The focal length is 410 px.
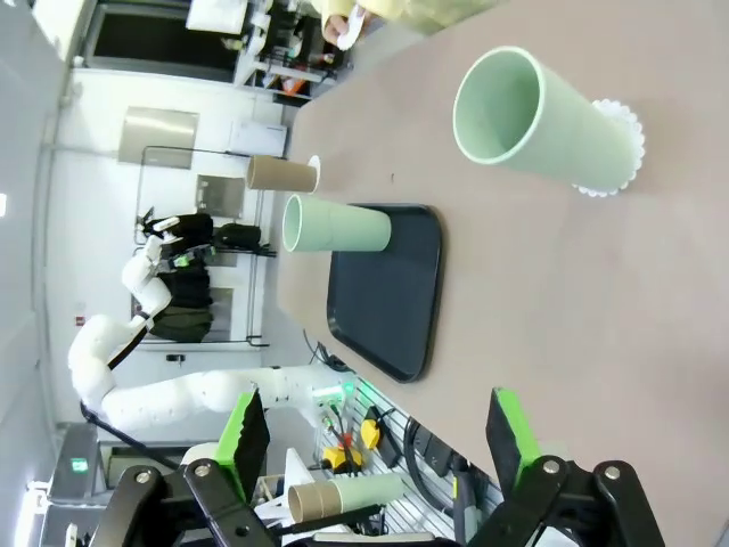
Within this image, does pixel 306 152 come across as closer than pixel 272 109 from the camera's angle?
Yes

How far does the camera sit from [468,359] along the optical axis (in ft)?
1.63

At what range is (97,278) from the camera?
360.1 centimetres

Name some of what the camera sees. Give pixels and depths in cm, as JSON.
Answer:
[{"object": "tray", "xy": [388, 296], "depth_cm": 66.1}]

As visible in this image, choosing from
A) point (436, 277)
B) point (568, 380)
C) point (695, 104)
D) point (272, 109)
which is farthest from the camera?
point (272, 109)

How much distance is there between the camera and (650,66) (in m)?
0.28

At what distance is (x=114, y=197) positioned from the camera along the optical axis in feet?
11.70

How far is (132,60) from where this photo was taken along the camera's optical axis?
339.4 cm

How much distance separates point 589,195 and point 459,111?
0.535 ft

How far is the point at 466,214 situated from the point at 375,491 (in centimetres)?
62.6

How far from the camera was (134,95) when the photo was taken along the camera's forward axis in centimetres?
347.1

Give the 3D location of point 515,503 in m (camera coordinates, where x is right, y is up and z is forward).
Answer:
(0.035, -0.052, 0.086)

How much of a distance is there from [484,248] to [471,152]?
21.6 cm

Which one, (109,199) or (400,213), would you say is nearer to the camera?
(400,213)

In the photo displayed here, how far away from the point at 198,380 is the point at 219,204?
138.34 inches

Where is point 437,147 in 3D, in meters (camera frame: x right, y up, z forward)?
(0.098, 0.195, 0.564)

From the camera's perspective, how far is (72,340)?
3.54 m

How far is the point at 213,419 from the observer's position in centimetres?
420.4
